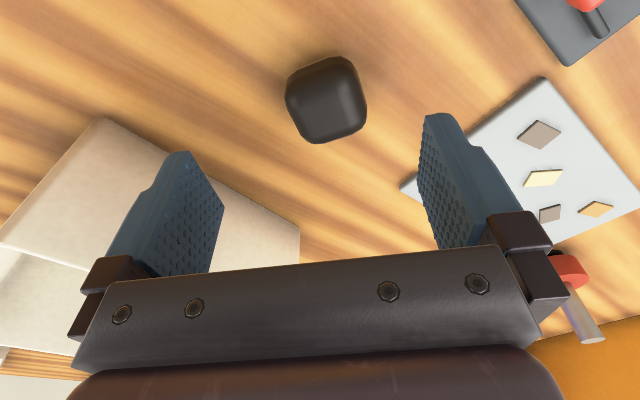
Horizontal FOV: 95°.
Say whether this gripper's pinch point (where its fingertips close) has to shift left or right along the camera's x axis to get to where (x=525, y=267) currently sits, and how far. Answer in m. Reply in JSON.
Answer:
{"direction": "right", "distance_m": 0.051}

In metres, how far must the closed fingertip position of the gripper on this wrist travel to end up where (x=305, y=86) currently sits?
0.06

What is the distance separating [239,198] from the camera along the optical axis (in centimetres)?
26.8

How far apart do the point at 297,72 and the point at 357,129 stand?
50 millimetres

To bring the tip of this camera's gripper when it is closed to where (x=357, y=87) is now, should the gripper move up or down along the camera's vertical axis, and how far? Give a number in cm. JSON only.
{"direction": "up", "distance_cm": 5.0}

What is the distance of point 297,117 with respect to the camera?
17.7 cm

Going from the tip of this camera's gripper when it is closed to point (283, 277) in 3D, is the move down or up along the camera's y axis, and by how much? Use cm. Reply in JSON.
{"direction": "down", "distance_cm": 3.2}

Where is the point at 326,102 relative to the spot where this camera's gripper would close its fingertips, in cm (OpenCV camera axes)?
(0.8, -4.2, 3.8)

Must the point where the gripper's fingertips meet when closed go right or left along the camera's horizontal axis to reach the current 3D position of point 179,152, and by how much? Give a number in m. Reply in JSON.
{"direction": "left", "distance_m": 0.053}

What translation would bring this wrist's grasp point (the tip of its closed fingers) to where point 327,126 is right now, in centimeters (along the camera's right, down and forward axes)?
(0.9, -3.1, 5.0)

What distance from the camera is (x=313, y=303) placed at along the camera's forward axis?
6.2cm

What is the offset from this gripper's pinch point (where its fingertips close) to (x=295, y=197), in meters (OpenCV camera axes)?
(-0.019, 0.012, 0.152)

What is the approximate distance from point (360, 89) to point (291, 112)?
0.04m

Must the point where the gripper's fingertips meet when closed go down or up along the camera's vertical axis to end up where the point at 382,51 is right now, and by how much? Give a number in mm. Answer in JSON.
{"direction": "up", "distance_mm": 78}

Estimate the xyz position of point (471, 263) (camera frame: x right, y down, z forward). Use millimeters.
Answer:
(32, 14, 62)

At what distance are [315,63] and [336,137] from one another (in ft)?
0.15

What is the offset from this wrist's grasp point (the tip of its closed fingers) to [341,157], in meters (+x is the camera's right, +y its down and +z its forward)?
(0.022, -0.021, 0.115)

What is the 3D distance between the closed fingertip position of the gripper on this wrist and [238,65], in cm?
10.3

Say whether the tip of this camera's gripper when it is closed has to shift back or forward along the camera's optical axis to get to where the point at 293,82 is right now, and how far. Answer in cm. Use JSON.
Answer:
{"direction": "forward", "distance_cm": 4.1}

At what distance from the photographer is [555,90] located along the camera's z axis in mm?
197
